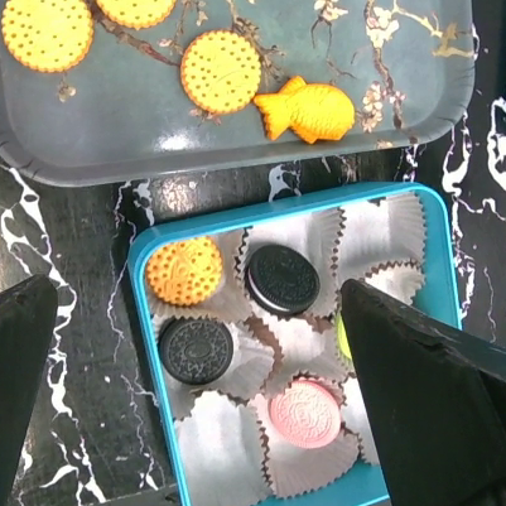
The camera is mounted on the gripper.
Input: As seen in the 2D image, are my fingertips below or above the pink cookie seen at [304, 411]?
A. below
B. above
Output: B.
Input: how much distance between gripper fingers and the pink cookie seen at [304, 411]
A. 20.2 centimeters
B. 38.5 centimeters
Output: A.
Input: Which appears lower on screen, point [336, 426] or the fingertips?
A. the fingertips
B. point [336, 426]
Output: B.
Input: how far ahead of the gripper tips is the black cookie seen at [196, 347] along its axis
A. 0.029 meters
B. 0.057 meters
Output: B.
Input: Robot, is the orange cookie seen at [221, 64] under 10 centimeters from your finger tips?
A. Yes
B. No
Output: B.
